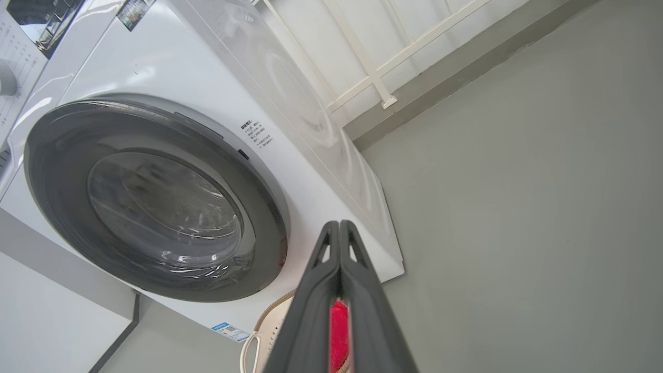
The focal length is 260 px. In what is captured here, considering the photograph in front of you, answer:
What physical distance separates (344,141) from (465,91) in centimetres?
69.1

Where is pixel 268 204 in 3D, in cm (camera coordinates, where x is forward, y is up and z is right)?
(43.4, -3.0, -11.0)

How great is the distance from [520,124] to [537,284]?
0.506 metres

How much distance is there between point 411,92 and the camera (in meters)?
1.211

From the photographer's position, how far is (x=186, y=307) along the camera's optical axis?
692mm

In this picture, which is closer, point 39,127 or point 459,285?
point 39,127

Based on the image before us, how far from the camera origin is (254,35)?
536 mm

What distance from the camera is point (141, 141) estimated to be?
1.279 feet

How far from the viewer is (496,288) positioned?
476 mm

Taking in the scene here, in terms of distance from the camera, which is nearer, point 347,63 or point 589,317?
point 589,317

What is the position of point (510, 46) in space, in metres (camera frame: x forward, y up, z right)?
(1.084, 0.606, 0.767)

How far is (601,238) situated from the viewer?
1.383 feet

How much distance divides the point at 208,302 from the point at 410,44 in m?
1.203

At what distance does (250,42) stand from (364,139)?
2.534 ft

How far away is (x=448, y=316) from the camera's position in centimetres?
49.5

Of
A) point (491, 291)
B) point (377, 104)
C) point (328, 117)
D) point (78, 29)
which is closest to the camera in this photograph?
point (78, 29)

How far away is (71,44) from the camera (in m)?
0.345

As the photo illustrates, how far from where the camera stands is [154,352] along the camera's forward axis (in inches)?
45.86

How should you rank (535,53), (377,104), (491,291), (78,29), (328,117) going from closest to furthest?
(78,29) < (491,291) < (328,117) < (535,53) < (377,104)

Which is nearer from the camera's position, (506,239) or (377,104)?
(506,239)

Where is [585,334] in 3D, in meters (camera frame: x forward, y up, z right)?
(0.352, -0.212, 0.365)

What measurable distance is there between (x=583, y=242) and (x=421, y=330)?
33.0 centimetres

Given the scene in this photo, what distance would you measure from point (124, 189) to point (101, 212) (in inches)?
3.56
